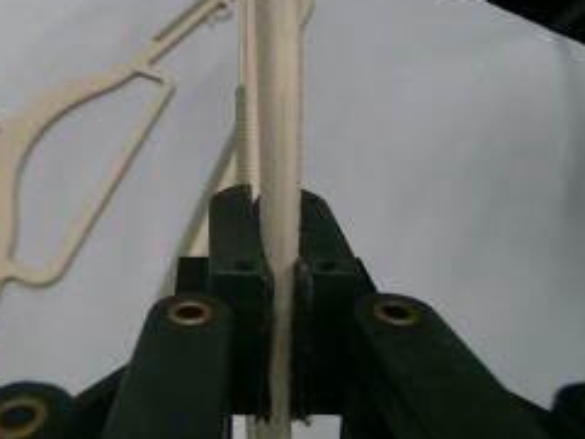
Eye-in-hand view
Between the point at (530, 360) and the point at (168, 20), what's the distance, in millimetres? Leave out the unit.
289

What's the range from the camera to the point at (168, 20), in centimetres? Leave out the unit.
34.5

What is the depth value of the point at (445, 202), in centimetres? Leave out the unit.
30.9

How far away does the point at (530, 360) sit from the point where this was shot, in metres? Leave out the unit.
0.266

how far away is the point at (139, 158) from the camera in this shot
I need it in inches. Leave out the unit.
10.9

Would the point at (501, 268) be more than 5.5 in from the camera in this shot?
Yes.

